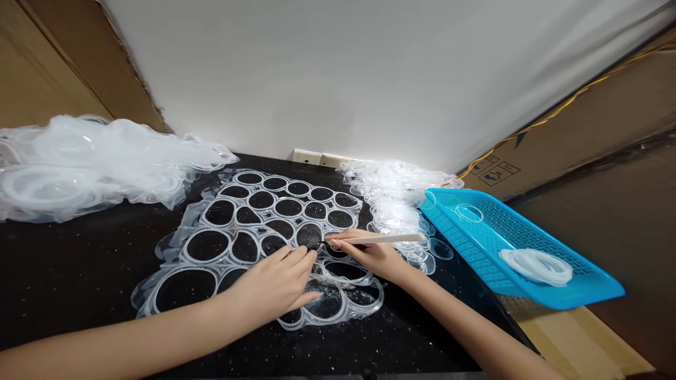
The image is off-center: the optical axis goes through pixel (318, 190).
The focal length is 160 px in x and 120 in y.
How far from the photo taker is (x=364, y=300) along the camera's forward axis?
230 mm

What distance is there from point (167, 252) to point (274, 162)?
1.098 ft

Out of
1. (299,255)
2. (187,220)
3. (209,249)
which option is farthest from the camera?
(187,220)

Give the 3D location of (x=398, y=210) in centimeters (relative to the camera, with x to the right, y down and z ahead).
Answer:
(18.1, 6.0, 37.3)

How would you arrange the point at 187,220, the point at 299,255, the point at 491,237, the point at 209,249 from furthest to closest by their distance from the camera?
1. the point at 491,237
2. the point at 187,220
3. the point at 209,249
4. the point at 299,255

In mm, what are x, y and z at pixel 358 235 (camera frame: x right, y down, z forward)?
(57, 86, 236)

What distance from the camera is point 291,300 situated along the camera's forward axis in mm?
178

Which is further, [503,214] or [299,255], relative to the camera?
[503,214]

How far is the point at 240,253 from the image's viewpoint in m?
0.251

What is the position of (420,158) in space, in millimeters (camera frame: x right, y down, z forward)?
(303, -124, 491)

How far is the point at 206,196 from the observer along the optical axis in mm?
322

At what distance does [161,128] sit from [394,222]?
622 mm

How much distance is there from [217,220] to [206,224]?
20 mm

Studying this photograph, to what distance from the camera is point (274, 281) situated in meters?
0.177

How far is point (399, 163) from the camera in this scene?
0.478 meters

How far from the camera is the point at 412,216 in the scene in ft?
1.185

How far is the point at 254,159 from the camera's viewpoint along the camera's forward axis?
0.465 meters

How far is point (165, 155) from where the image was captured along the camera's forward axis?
31.4 cm

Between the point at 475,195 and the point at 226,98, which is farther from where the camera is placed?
the point at 475,195

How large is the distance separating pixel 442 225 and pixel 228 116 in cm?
60.4

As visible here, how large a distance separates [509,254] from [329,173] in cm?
44.6

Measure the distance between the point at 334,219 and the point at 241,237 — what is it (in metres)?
0.175
